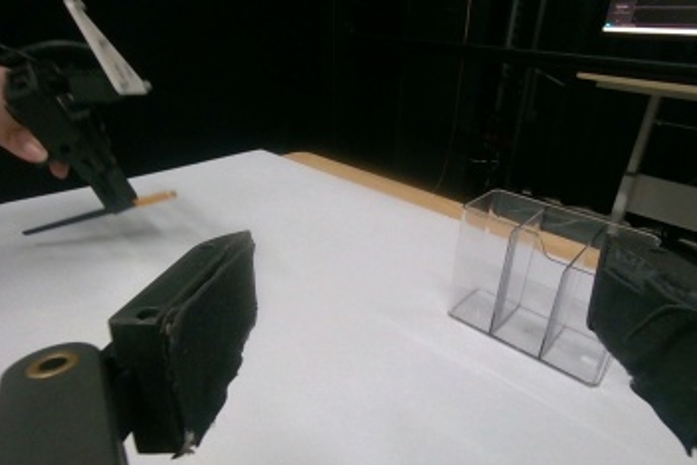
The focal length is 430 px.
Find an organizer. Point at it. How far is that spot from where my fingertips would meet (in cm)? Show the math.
Where the fingertips would meet: at (413, 262), depth ≈ 11.2 cm
Organizer: at (529, 242), depth ≈ 30.1 cm
Ahead = object depth - fingertip depth = 30.1 - 11.2 = 18.9 cm
Right of the fingertips ≈ 9.6 cm
Down from the fingertips ≈ -0.3 cm
Total distance = √(ahead² + right² + down²) = √(18.9² + 9.6² + (-0.3)²) = 21.2 cm
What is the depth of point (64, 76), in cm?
37.1
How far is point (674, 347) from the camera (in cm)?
7.3
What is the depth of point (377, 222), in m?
0.531
